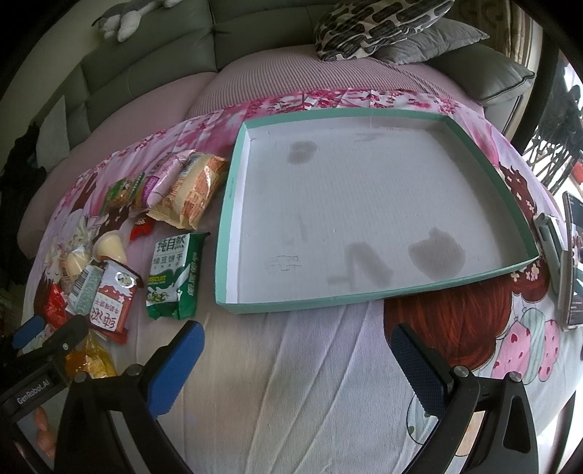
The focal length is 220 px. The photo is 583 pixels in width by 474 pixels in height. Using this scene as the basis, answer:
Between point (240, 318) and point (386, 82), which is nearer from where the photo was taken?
point (240, 318)

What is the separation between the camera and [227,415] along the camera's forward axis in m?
0.134

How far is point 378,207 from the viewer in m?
0.195

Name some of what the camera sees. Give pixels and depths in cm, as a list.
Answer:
- green biscuit pack (175, 277): 16.6 cm
- white floor (352, 204): 20.0 cm

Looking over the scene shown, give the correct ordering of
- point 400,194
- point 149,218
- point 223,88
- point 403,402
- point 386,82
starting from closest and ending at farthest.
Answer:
point 403,402, point 400,194, point 149,218, point 386,82, point 223,88

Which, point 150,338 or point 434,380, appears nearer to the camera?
point 434,380

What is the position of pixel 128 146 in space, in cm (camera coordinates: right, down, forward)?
(-38.5, -25.5, 36.2)

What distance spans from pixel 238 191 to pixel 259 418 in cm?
20.4

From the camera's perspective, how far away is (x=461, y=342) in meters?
0.133

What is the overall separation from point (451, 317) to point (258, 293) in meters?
0.158

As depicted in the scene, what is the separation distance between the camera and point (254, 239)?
0.645 ft

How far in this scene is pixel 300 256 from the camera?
184 millimetres

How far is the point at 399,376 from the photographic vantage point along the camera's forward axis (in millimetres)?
133

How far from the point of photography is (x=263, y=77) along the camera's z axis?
0.396 metres

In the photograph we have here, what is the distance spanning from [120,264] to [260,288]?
148mm

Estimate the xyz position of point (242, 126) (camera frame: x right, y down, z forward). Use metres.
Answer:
(-0.067, -0.165, 0.242)

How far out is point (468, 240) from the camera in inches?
6.59

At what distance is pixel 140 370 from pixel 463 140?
1.246 feet
